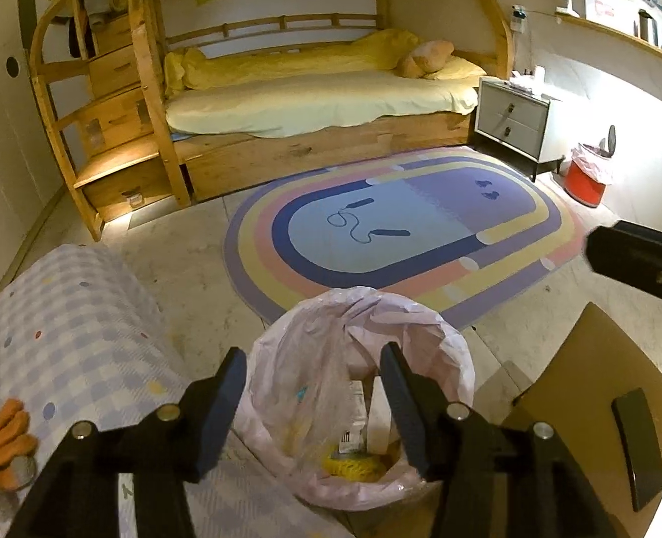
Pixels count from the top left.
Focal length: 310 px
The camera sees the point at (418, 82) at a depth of 144.2 centimeters.
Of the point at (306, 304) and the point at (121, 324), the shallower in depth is the point at (121, 324).
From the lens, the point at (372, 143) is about 131.0 centimeters away.
